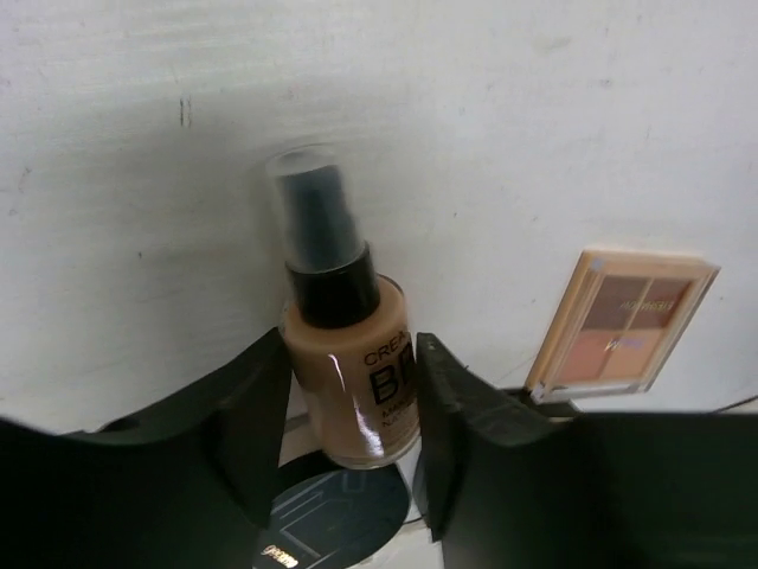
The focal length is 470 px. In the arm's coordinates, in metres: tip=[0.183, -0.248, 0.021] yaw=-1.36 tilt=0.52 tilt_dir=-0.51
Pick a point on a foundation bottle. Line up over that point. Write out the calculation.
Foundation bottle: pixel (344, 328)
Spot straight below the gripper: (353, 341)
Offset right in the picture ~ -0.009 m
Offset up in the picture ~ 0.019 m
Picture right, in the arm's axes = (cos(yaw), sin(yaw)) = (cos(-1.36), sin(-1.36)) = (0.209, -0.978)
Picture up, in the arm's axes = (-sin(yaw), cos(yaw)) = (0.978, 0.209)
Move = offset right * picture right + offset up * picture up = -0.009 * (0.209, -0.978) + 0.019 * (0.978, 0.209) = (0.017, 0.013) m
Target = tip + move = (0.183, -0.248) + (0.017, 0.013) = (0.200, -0.235) m
Distance to move = sqrt(0.017**2 + 0.013**2) = 0.021 m
Lined up already (within 0.02 m)? 0.021 >= 0.02, so no
